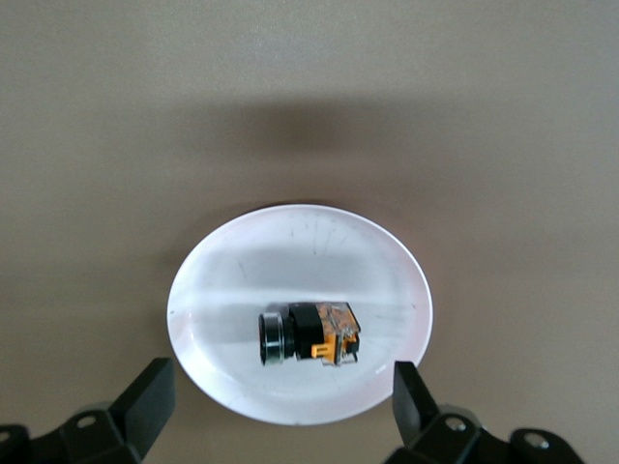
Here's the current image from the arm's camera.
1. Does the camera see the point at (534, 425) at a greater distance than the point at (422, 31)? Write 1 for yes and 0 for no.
1
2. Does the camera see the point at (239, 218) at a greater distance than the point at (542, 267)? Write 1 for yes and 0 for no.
0
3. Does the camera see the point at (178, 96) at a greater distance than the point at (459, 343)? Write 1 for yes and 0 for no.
0
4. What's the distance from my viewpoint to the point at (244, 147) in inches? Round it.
9 inches.
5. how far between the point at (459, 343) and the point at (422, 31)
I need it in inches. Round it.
9 inches.
